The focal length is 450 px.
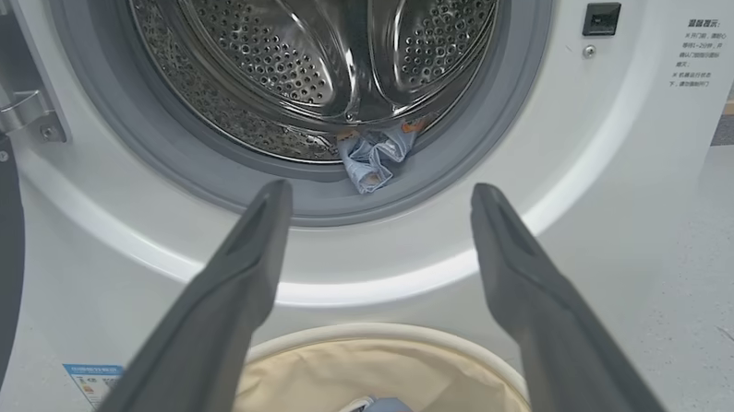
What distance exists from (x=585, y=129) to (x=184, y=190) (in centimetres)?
32.9

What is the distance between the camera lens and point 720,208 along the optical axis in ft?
2.952

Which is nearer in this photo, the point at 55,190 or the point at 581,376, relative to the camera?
the point at 581,376

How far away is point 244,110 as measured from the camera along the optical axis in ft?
1.409

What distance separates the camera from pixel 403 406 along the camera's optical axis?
0.440 meters

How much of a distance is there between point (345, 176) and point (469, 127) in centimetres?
13.0

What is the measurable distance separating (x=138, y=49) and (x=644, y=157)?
41.0 centimetres

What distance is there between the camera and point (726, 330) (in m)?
0.671

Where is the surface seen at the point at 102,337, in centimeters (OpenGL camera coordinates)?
(-26.3, -13.1, -48.1)

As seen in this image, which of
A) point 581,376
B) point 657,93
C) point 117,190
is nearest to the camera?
point 581,376

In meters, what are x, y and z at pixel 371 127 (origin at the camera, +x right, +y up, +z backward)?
(0.004, 0.072, -0.413)

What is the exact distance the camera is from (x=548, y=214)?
1.215ft

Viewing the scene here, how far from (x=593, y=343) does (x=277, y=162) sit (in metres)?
0.382

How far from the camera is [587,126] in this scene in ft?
1.088

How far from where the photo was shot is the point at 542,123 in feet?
1.100

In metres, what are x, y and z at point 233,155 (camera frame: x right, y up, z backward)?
(-0.122, 0.046, -0.416)

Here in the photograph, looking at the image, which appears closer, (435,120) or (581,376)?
(581,376)

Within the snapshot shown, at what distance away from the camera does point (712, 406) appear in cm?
58.2

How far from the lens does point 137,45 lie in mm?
363

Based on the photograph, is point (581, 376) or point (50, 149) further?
point (50, 149)

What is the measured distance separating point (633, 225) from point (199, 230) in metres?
0.373

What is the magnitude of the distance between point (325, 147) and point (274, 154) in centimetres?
4.7

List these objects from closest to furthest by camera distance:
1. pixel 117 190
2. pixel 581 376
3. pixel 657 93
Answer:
pixel 581 376 → pixel 657 93 → pixel 117 190
